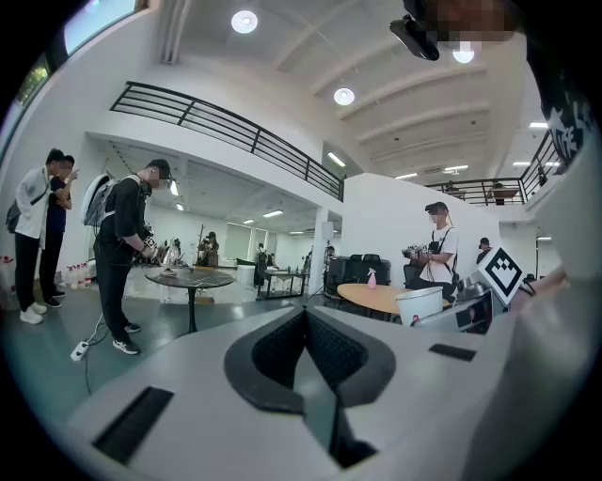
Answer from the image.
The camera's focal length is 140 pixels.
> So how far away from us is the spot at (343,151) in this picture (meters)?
around 2.582 m
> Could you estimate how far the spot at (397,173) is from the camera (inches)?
around 138.9 in
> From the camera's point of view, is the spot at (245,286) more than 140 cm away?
yes
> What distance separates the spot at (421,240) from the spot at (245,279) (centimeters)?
around 292.0 cm
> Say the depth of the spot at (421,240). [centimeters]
around 142.3 cm
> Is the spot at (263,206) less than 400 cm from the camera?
yes
